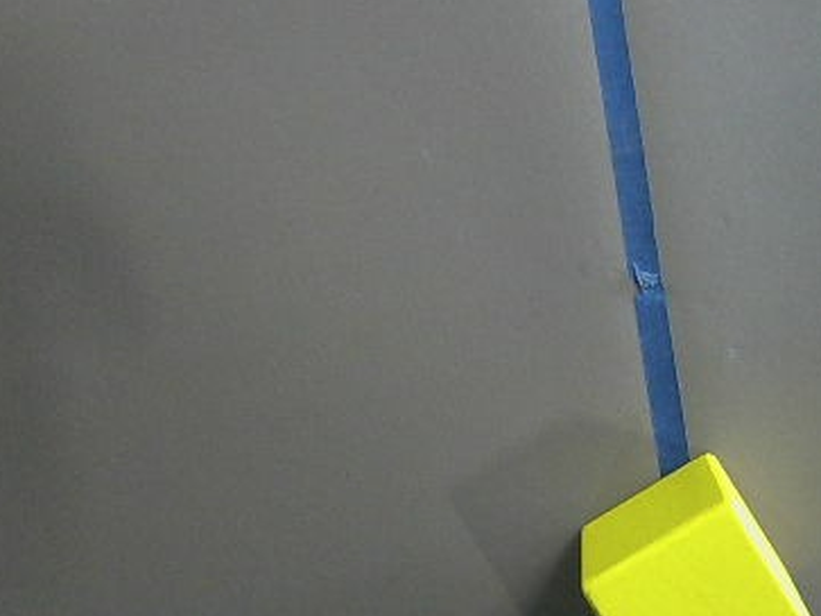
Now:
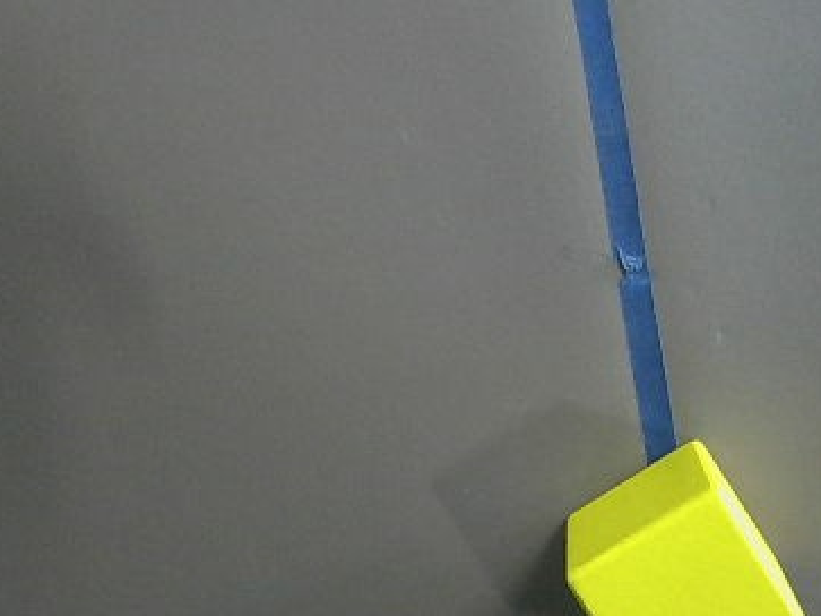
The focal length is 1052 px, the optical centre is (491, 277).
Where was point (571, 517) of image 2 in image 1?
[585, 528]
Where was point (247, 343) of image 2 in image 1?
[269, 354]
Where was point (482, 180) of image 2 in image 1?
[501, 196]
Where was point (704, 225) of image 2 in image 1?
[718, 242]
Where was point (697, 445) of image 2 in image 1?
[710, 458]
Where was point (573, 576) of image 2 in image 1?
[588, 586]
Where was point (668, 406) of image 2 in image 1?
[681, 420]
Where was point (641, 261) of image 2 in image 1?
[656, 277]
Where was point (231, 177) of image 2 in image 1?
[255, 192]
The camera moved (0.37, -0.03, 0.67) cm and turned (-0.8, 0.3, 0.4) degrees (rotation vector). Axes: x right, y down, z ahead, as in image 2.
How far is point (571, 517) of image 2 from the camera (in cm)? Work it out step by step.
In image 1: (585, 528)
Lens distortion: small
Without the rotation = (585, 528) rotated by (0.8, -0.3, -0.4) degrees = (581, 512)
Shift in x = 581 − 571 = 10 px
Pixels from centre = 581 − 491 = 90 px
Depth = (focal length × move right − pixels from centre × move ahead) / shift = (1052 × 0.37 − 90 × 0.67) / 10 = (389.24 − 60.3) / 10 = 328.94 / 10 = 32.9 cm
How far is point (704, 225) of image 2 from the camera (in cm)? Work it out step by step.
In image 1: (718, 242)
Lens distortion: small
Without the rotation = (718, 242) rotated by (0.8, -0.3, -0.4) degrees = (712, 226)
Shift in x = 712 − 704 = 8 px, too small to triangulate
Depth by eye ≈ 31.6 cm
